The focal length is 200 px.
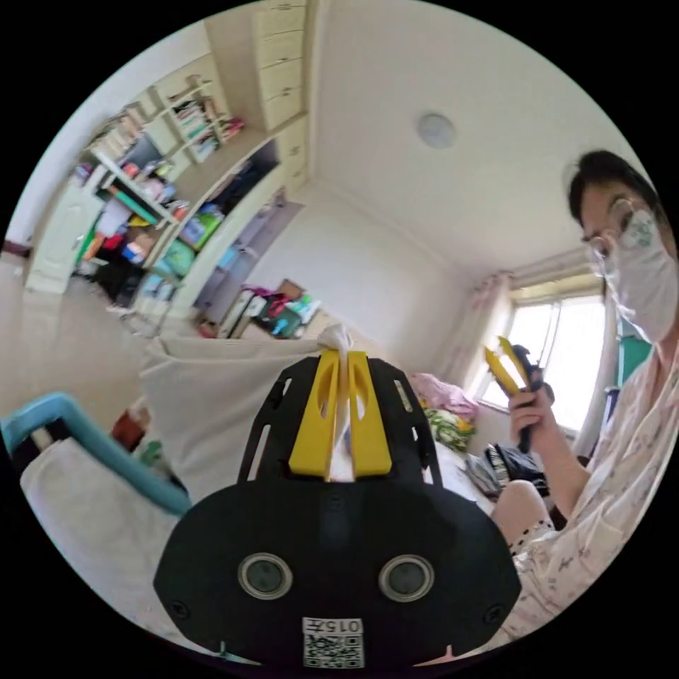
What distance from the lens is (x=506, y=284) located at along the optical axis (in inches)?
94.42

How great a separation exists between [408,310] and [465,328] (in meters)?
1.008

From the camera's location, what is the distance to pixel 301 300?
2.748 m

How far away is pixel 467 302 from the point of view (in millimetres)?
3306

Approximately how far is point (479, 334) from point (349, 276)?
218.7 cm

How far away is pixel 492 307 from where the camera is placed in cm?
248.2

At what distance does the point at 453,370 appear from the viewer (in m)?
2.727

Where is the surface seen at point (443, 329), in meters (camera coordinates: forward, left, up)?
(3.291, -1.800, 0.297)

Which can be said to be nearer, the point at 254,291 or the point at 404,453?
the point at 404,453

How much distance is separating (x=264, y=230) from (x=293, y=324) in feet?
5.499

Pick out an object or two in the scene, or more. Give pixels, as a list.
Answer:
- blue basket (85, 438)
- white short sleeve (212, 416)

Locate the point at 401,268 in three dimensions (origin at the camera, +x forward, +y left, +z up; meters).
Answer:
(3.144, -0.985, 1.312)

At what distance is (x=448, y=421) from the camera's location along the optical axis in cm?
188.9

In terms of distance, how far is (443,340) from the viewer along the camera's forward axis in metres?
3.298

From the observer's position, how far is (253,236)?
264.6cm

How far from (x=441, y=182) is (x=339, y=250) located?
1.834 m

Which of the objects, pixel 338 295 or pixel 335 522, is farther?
pixel 338 295

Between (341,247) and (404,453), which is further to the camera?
(341,247)
